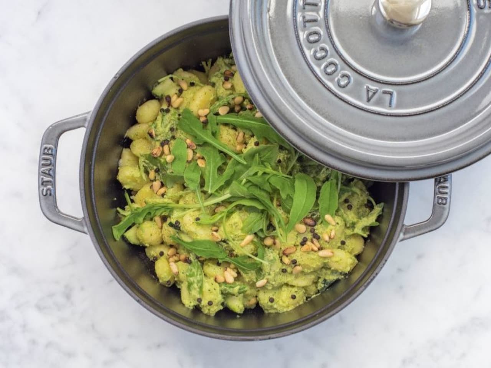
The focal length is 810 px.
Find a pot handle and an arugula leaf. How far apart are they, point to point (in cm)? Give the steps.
Pot handle: at (50, 172), depth ≈ 61.6 cm
Arugula leaf: at (254, 127), depth ≈ 62.0 cm
Gap across the image ≈ 15.8 cm
Depth gap = 62.0 − 61.6 = 0.4 cm
Distance = √(gap across the image² + depth gap²) = √(15.8² + 0.4²) = 15.8 cm
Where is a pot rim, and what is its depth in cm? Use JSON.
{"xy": [173, 314], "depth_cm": 62.6}
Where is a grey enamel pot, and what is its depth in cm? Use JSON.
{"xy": [112, 196], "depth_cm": 65.6}
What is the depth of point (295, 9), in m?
0.55
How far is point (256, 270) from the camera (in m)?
0.63
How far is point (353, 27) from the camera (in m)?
0.54
